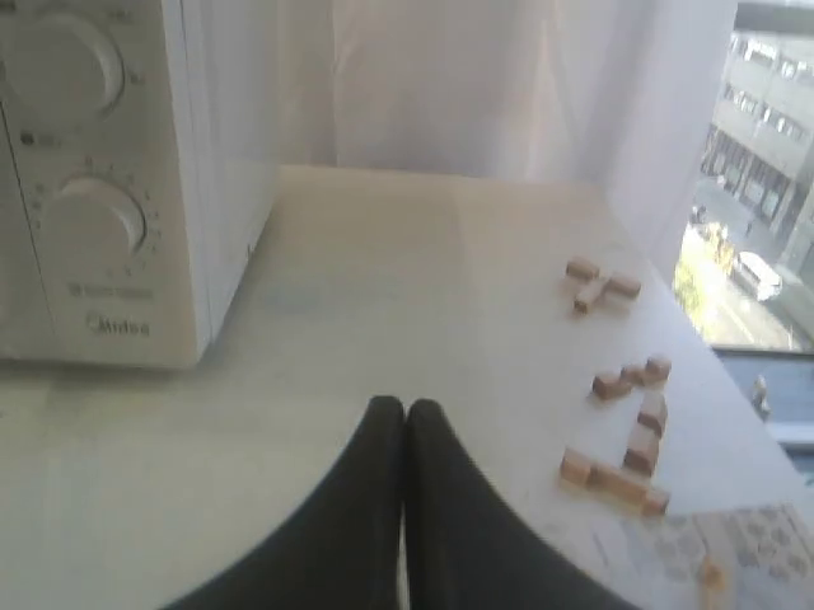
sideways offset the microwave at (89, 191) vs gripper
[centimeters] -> left 15.6 cm
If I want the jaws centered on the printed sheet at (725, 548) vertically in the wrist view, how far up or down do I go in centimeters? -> down 16.6 cm
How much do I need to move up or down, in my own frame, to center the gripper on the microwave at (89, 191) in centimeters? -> up 0.2 cm
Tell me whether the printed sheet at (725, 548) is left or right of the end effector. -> right
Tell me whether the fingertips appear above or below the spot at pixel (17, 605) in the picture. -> above
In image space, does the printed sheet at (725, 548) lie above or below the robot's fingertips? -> below
